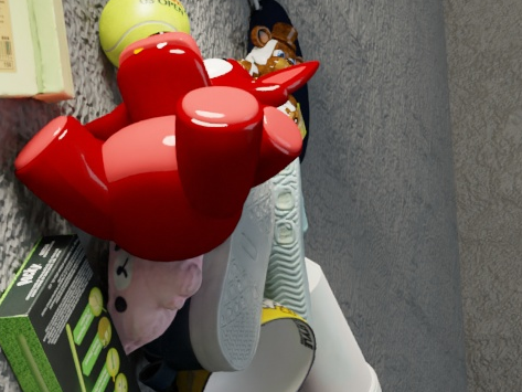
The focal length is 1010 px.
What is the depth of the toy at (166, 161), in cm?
65.3
